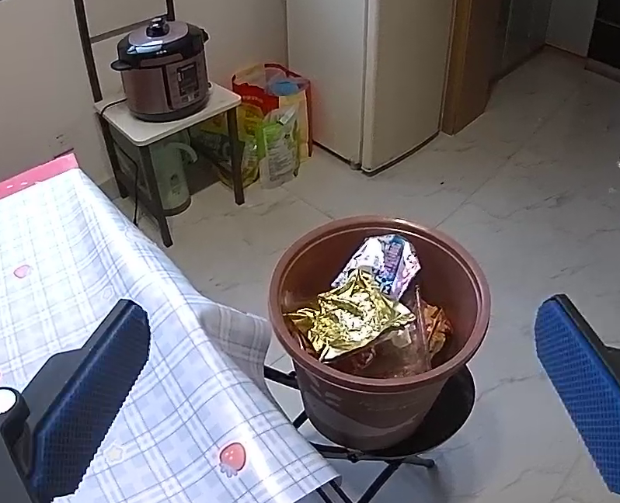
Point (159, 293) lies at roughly 19 in from the camera.
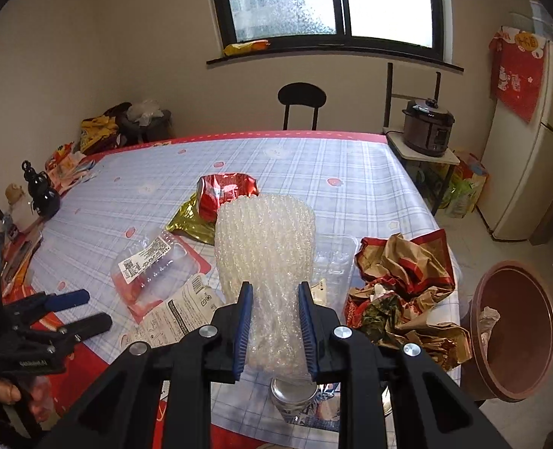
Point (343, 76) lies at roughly 43 in from the camera.
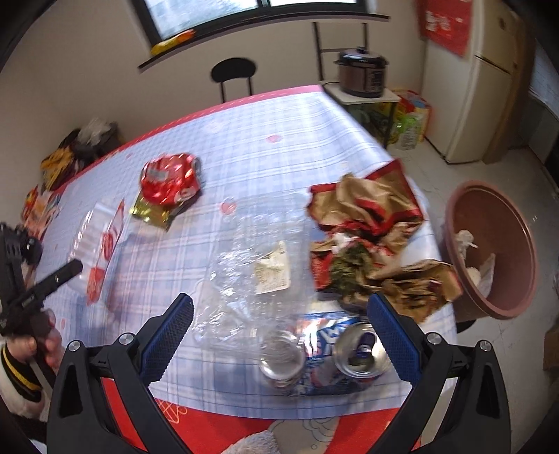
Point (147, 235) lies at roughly 12 in from the camera.
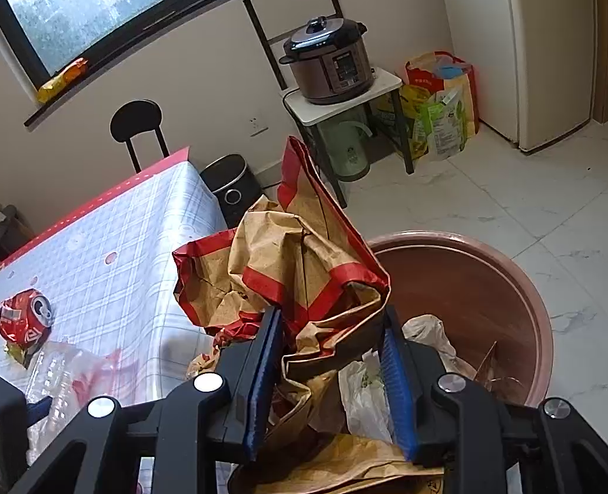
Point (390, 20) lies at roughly 53 in from the camera.
